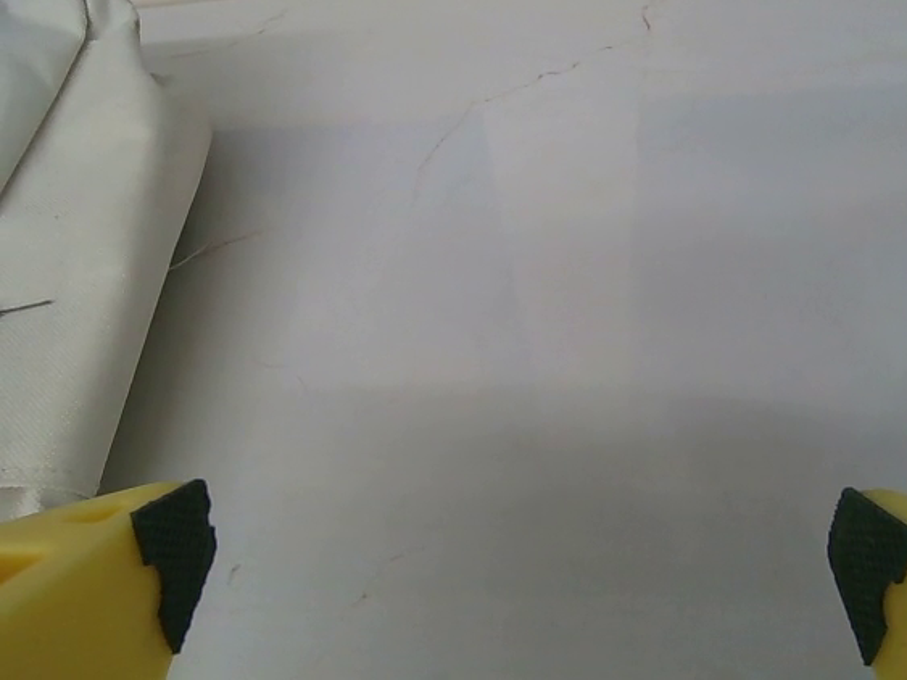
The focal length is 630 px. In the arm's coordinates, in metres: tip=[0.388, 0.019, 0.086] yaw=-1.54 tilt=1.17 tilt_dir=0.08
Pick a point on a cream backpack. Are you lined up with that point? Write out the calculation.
Cream backpack: at (81, 197)
Going straight down, the gripper lands at: (552, 633)
Offset right in the image: about -0.144 m
Offset up in the image: about 0.115 m
Image right, in the arm's axes = (cos(yaw), sin(yaw)) = (cos(-1.54), sin(-1.54)) = (0.031, -1.000)
Image up, in the arm's axes = (-sin(yaw), cos(yaw)) = (1.000, 0.031)
Move = offset right * image right + offset up * image up = -0.144 * (0.031, -1.000) + 0.115 * (1.000, 0.031) = (0.111, 0.148) m
Target = tip + move = (0.388, 0.019) + (0.111, 0.148) = (0.499, 0.167) m
Length of the move = sqrt(0.111^2 + 0.148^2) = 0.185 m
Lined up (within 0.02 m)? 0.185 >= 0.02, so no
